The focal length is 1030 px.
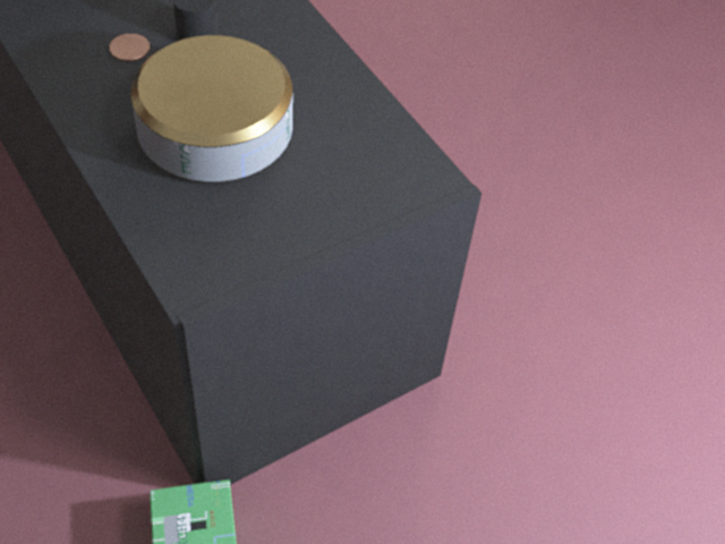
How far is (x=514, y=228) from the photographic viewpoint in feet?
2.579

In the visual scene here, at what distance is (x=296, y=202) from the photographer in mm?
542

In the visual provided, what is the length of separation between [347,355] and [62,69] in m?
0.233

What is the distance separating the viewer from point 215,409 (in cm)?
56.4

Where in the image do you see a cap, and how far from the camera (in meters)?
(195, 18), 0.594 meters

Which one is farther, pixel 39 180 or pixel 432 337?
pixel 39 180

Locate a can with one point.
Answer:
(213,108)

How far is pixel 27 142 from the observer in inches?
26.73

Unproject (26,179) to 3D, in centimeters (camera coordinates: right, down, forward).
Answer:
(-25.0, -6.9, 76.5)

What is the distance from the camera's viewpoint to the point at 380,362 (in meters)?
0.634

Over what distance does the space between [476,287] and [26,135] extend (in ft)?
1.078

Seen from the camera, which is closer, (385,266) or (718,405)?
(385,266)

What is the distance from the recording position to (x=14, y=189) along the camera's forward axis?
78.0 cm

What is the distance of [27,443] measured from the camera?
65.2cm

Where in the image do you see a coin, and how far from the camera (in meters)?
(129, 48), 0.604 meters

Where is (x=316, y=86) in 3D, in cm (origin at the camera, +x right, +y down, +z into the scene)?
(-2.7, -10.8, 59.7)

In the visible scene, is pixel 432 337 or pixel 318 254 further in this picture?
pixel 432 337

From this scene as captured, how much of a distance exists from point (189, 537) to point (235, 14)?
31.4 cm

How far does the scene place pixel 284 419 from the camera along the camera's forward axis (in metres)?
0.619

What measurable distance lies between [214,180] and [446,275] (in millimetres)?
149
